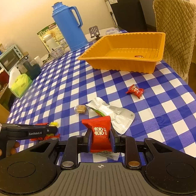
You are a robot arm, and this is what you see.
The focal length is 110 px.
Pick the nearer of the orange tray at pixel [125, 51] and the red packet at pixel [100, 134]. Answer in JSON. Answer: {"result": "red packet"}
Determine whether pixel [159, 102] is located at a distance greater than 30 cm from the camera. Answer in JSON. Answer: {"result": false}
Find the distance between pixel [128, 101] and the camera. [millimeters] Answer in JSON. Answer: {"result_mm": 261}
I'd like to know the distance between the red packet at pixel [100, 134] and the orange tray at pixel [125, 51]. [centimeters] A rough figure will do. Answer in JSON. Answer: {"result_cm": 40}
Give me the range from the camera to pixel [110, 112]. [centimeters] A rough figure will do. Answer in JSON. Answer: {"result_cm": 23}
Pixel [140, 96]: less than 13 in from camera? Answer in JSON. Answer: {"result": true}
